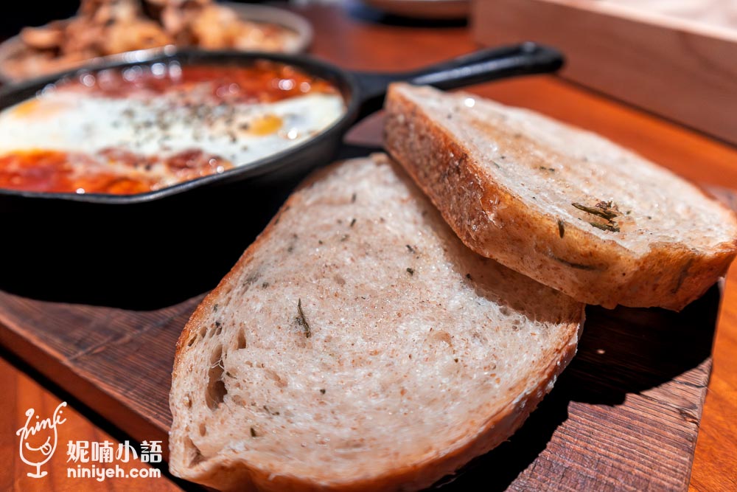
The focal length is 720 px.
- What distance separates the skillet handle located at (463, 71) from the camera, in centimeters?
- 30.3 centimeters.
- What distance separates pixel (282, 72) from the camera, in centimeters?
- 34.3 centimeters.
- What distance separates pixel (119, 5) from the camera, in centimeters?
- 41.7 centimeters.
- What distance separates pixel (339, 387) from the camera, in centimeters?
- 19.8 centimeters.
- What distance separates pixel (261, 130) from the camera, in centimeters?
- 28.8 centimeters.
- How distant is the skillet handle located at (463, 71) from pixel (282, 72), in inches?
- 3.6 inches.
